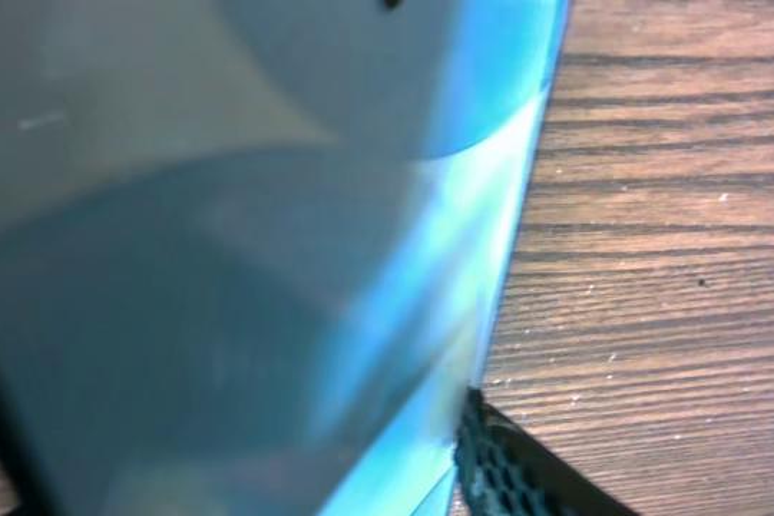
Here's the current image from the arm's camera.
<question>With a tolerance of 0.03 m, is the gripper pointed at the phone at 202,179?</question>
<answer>no</answer>
